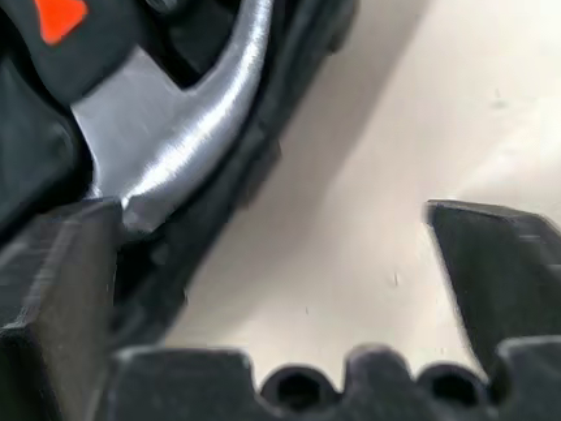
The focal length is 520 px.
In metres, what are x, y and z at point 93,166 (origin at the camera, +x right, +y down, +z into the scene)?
(-0.043, -0.010, 0.115)

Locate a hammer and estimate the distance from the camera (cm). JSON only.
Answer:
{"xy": [185, 112], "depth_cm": 10.9}

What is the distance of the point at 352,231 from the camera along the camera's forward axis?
134 mm

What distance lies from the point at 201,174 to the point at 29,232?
0.139 ft

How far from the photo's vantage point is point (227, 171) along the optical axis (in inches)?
4.49

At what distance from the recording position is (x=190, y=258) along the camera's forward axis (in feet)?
0.379

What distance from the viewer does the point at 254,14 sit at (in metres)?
0.107

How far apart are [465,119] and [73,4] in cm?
9.8

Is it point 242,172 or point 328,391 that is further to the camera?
point 242,172

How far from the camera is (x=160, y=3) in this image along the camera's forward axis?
0.113 m

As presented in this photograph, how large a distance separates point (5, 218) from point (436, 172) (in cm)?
10.6

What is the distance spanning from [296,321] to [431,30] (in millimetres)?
82

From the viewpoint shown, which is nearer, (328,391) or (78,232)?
(328,391)

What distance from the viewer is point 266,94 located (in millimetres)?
112

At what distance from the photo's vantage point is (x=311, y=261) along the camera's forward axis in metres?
0.135

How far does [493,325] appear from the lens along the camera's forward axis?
86 millimetres

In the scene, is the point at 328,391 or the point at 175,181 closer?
the point at 328,391

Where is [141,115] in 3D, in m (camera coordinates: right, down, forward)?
(-0.031, -0.021, 0.111)
